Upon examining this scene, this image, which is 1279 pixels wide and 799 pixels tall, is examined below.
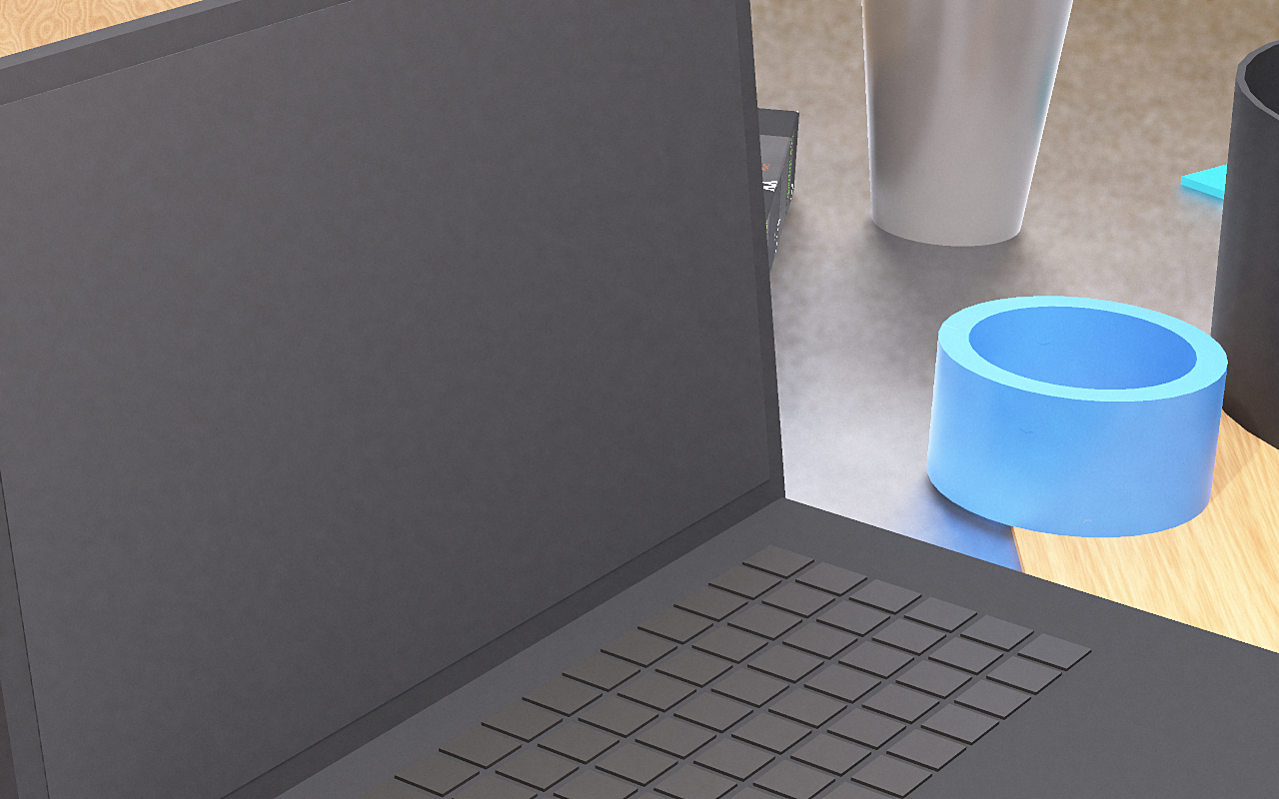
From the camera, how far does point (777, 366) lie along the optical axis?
45.33 inches

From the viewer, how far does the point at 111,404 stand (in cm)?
74.6

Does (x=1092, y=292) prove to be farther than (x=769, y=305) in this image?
Yes

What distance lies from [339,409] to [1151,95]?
2.540ft

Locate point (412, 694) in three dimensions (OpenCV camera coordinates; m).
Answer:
(-0.062, 0.081, 0.855)

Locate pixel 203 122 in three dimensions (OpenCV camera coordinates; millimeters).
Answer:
(-106, -68, 762)

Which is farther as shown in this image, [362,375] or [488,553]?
[488,553]

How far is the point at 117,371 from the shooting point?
746 millimetres

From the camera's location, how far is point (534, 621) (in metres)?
0.899

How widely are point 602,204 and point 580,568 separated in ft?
0.351

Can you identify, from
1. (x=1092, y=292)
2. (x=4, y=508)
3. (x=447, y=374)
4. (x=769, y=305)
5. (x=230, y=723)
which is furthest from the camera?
(x=1092, y=292)

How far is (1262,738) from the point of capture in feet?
2.849

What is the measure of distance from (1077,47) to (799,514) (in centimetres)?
64.4

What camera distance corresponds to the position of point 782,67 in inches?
59.71

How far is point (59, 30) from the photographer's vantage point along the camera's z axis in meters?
2.889

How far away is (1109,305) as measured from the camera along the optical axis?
3.547 ft

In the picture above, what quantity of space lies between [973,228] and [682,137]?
0.368 meters

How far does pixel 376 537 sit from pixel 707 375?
162mm

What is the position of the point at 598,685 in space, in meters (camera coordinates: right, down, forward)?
(-0.012, 0.080, 0.876)

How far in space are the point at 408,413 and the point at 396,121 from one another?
0.260 ft

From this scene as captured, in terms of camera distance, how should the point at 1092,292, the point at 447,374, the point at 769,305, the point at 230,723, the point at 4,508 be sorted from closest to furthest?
the point at 4,508 < the point at 230,723 < the point at 447,374 < the point at 769,305 < the point at 1092,292

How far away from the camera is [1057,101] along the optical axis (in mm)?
1486
